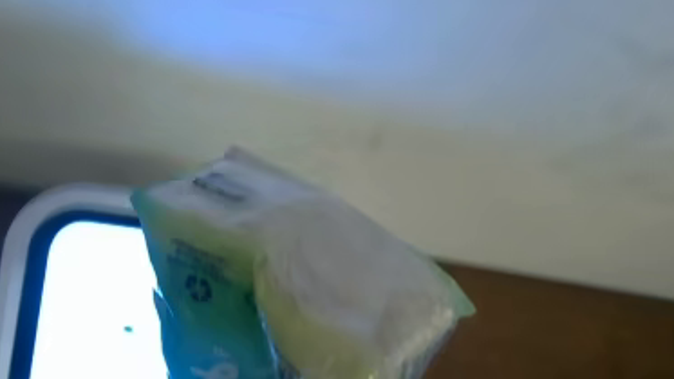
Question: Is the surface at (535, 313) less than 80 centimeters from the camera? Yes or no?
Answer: yes

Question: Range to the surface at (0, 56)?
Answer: roughly 21.1 centimeters

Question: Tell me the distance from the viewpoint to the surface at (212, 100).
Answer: roughly 23.3 centimeters

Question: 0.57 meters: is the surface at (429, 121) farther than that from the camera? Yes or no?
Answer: no

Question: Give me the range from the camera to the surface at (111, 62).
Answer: roughly 21.4 centimeters

